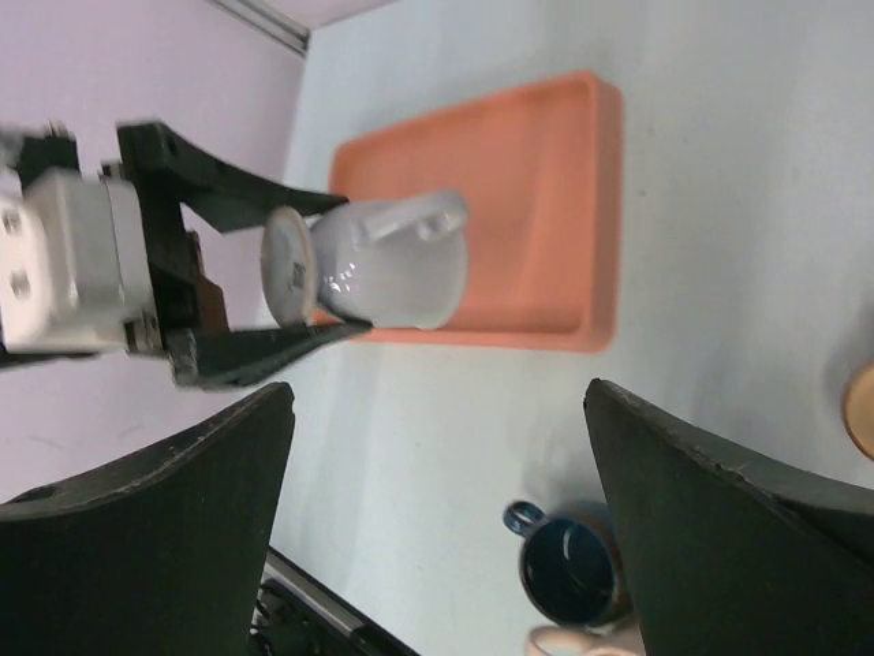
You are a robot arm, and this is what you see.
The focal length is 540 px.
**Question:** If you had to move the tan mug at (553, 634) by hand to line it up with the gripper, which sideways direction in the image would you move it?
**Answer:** Left.

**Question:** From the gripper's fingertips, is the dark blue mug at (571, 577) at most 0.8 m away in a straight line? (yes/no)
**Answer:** Yes.

